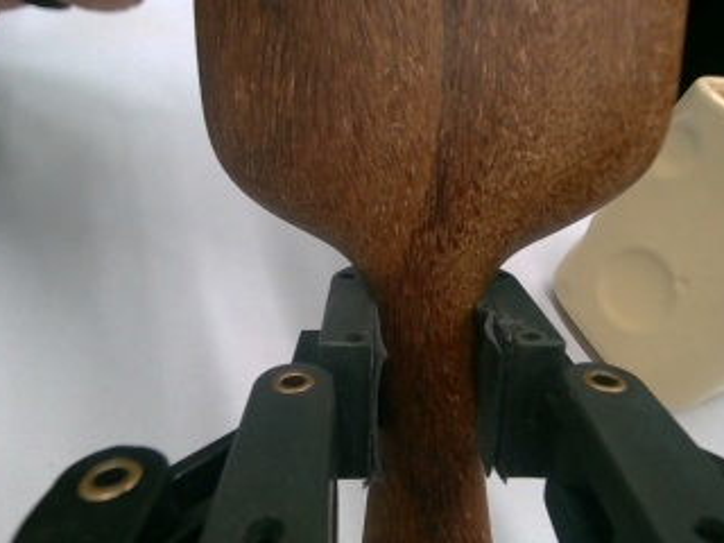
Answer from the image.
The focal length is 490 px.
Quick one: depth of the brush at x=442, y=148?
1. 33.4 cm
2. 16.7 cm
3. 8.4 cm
3
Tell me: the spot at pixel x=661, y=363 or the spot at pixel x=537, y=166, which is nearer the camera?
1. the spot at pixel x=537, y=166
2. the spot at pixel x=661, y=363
1
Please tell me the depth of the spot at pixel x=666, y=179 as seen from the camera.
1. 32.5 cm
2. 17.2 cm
2
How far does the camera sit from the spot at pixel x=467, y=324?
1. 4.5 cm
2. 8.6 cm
2
